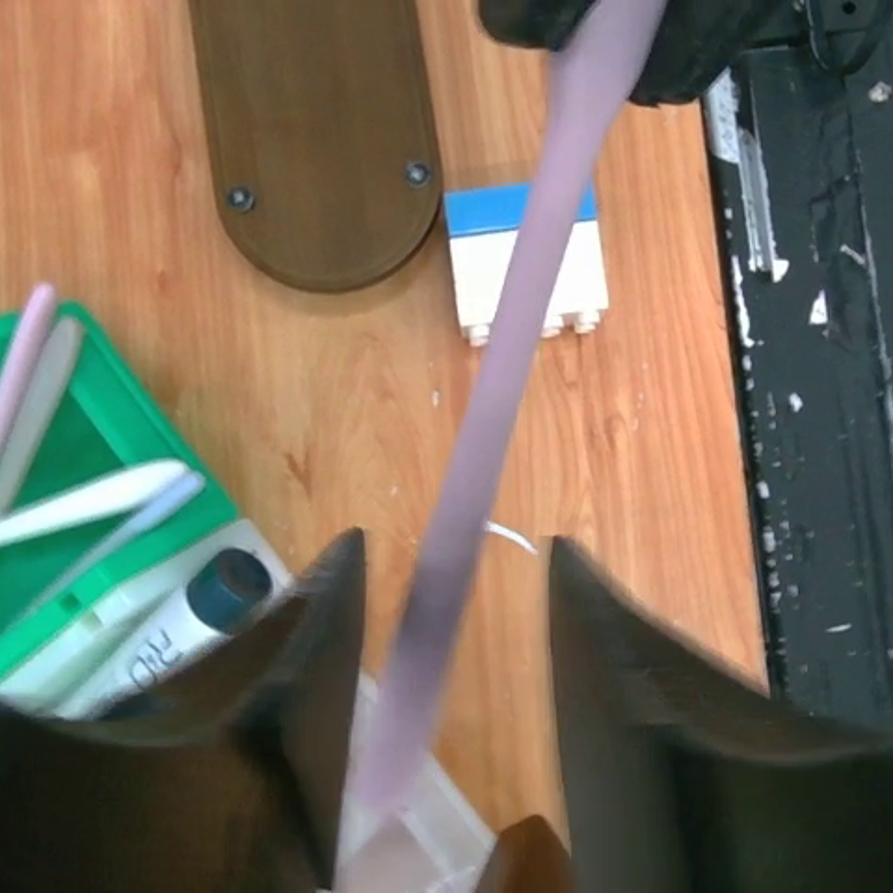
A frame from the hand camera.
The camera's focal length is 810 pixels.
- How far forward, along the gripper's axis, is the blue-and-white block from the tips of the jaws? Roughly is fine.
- 0.22 m
